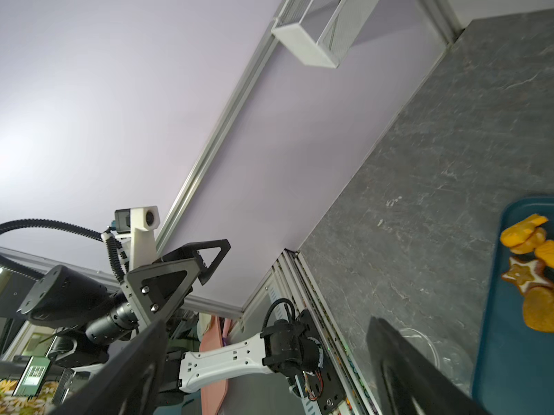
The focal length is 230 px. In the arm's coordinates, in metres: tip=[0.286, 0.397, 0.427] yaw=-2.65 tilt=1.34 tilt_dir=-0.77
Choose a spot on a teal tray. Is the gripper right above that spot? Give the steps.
Teal tray: at (518, 382)
Where the gripper would land: (539, 394)
Error right in the image ~ -0.014 m
Error up in the image ~ 0.012 m
Image right, in the arm's axes = (cos(yaw), sin(yaw)) = (cos(-2.65), sin(-2.65)) = (-0.882, -0.472)
Image up, in the arm's axes = (-sin(yaw), cos(yaw)) = (0.472, -0.882)
Move = error right * image right + error up * image up = -0.014 * (-0.882, -0.472) + 0.012 * (0.472, -0.882) = (0.018, -0.004) m
New position = tip + move = (0.286, 0.397) + (0.018, -0.004) = (0.304, 0.393) m
Distance to move = sqrt(0.018**2 + (-0.004)**2) = 0.018 m
Lined up (within 0.02 m)? 0.018 < 0.02, so yes
